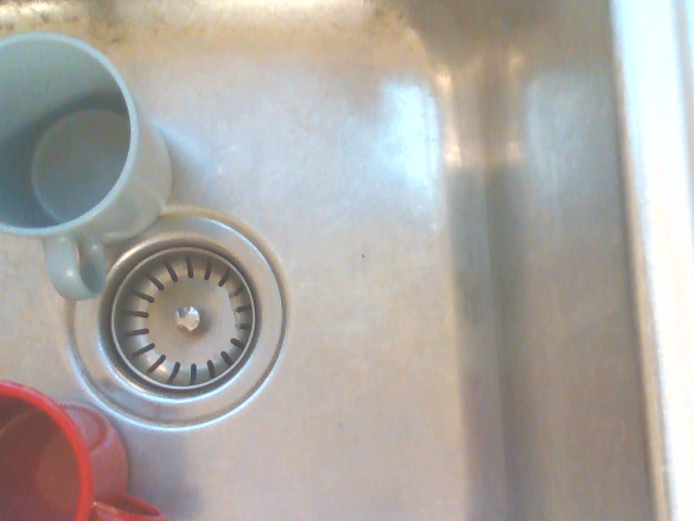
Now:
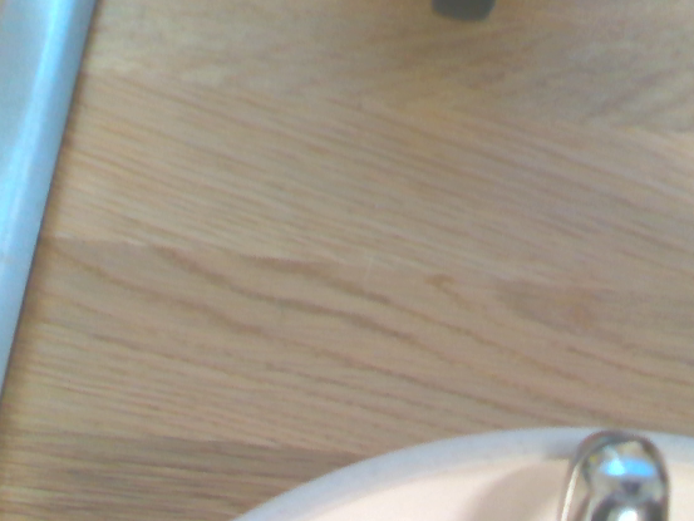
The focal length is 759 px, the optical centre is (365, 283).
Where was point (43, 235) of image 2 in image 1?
out of view
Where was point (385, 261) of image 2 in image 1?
out of view
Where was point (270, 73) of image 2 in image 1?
out of view
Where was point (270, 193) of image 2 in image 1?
out of view
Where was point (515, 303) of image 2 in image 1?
out of view
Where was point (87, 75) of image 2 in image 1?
out of view
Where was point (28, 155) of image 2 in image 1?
out of view
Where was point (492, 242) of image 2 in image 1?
out of view
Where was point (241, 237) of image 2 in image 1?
out of view
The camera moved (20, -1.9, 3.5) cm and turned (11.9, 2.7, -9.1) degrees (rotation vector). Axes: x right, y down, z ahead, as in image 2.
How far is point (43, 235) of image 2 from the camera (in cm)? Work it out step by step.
In image 1: out of view, so can't triangulate
Depth by eye ~ 20.2 cm
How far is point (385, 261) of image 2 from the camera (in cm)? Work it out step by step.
In image 1: out of view, so can't triangulate
Depth by eye ~ 20.7 cm
